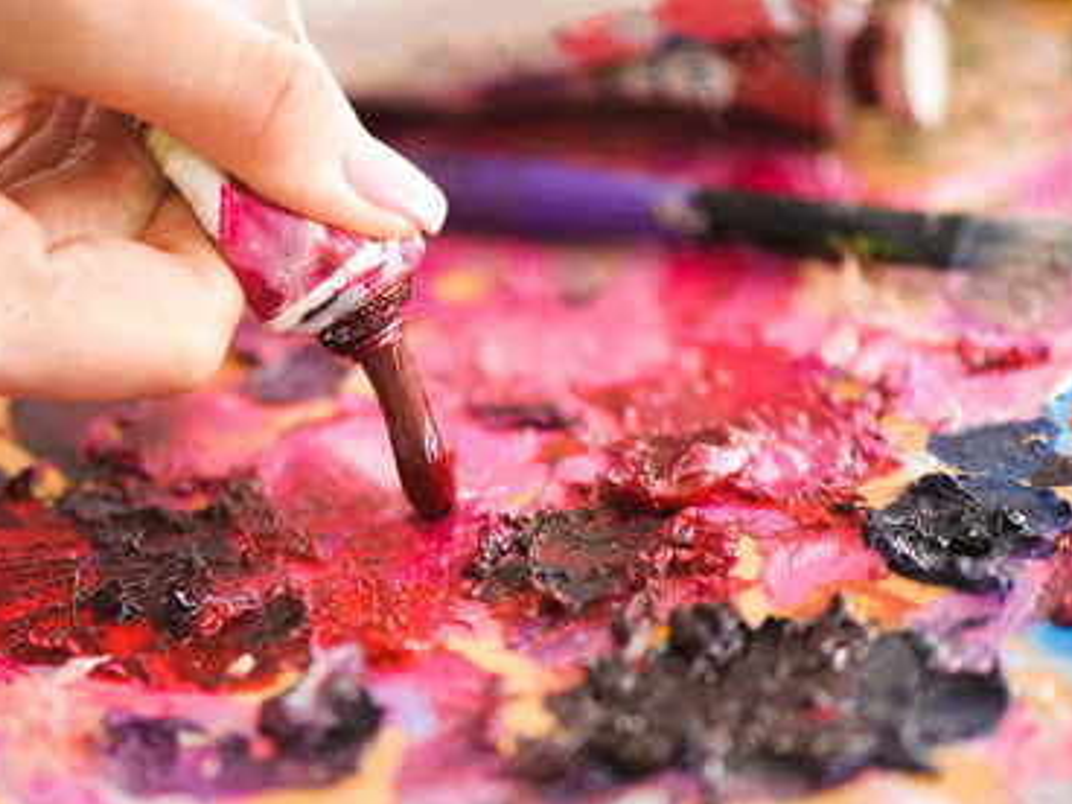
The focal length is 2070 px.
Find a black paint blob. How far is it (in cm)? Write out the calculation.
Location: (767, 706)
Edges: (528, 747), (1006, 688)
Size in pixels = sqrt((1006 - 528)^2 + (747 - 688)^2) = 482 px
Actual size: about 5.4 cm
Depth = focal length * actual size / size in pixels = 2070 * 5.4 / 482 = 23.2 cm
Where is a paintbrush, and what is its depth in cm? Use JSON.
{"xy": [741, 217], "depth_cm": 33.4}
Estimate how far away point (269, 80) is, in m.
0.239
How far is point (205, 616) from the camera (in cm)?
25.8
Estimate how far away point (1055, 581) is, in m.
0.249
